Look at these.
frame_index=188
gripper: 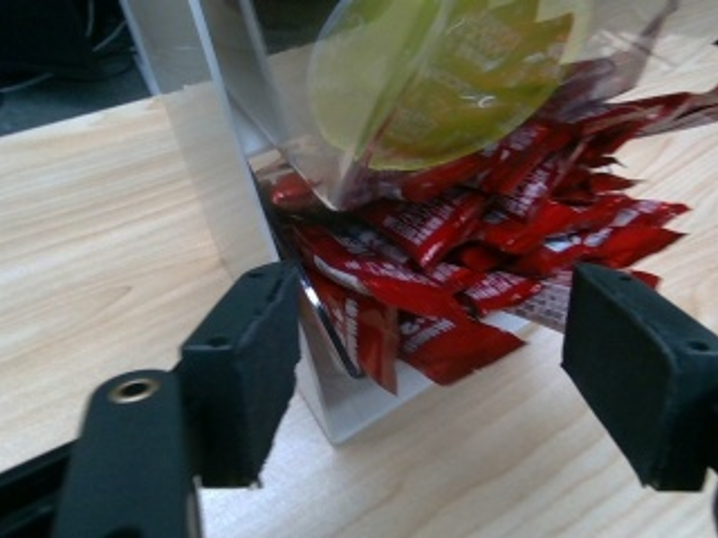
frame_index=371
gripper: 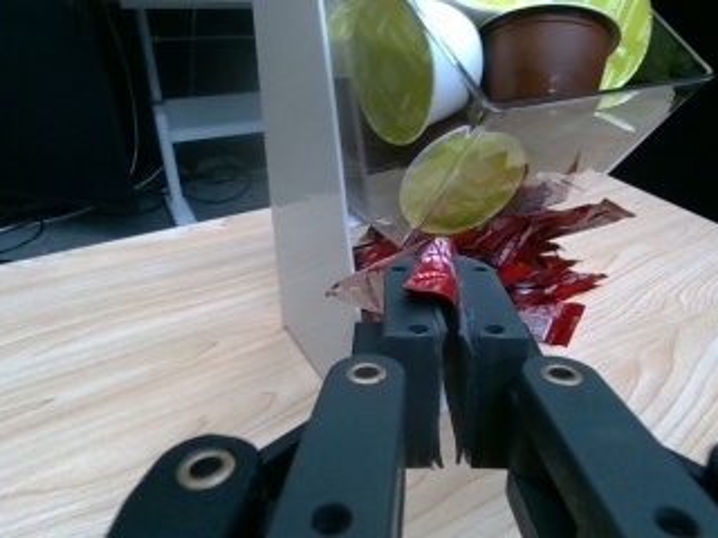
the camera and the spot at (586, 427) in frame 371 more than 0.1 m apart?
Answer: No
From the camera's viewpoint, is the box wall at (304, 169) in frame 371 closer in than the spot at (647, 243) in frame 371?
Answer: Yes
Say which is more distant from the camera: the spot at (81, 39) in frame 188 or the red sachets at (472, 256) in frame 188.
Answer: The spot at (81, 39) in frame 188.
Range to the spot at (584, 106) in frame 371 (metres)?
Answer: 0.162 m, roughly.
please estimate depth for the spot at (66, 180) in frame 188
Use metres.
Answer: That's 0.314 m.
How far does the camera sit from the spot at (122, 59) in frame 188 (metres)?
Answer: Roughly 1.630 m.
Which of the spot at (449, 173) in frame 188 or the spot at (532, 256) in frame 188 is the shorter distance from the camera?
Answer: The nearer one is the spot at (449, 173) in frame 188.
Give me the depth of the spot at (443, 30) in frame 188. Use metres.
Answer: Close to 0.075 m.
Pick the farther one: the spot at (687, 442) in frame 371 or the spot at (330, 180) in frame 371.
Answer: The spot at (687, 442) in frame 371 lies farther out.
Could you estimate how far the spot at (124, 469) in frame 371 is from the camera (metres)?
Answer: It's about 0.264 m away.
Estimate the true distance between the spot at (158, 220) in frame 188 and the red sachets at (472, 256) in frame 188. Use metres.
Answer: Roughly 0.213 m.
